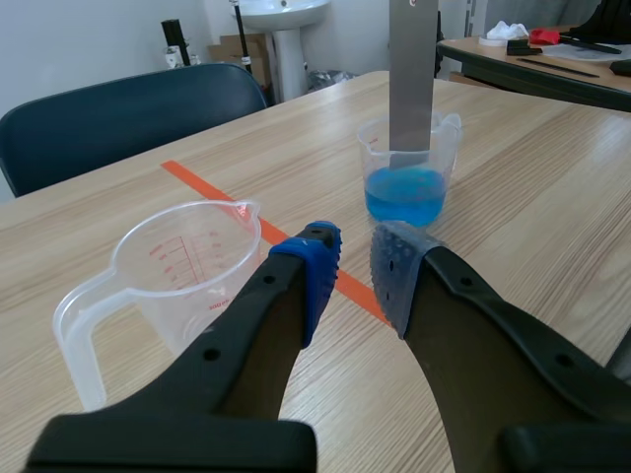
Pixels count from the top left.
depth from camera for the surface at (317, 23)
About 239.1 centimeters.
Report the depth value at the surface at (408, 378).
About 24.9 centimeters.
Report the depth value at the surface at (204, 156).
About 54.8 centimeters.
